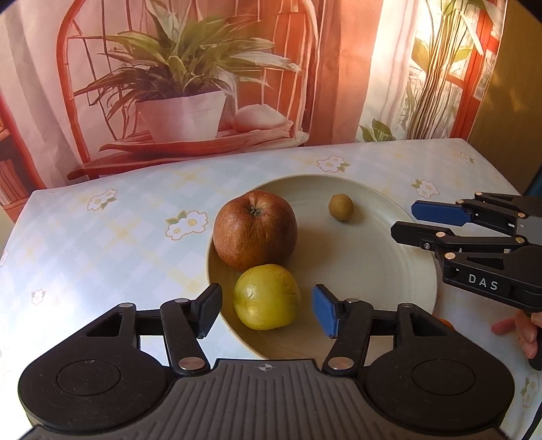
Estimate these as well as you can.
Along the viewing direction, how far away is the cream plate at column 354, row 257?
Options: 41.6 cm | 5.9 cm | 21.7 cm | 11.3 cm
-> 21.7 cm
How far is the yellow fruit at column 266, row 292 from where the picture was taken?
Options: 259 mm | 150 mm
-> 150 mm
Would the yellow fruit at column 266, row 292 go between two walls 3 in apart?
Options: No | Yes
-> Yes
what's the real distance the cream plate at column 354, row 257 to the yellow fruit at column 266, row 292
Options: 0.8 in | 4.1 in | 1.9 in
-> 4.1 in
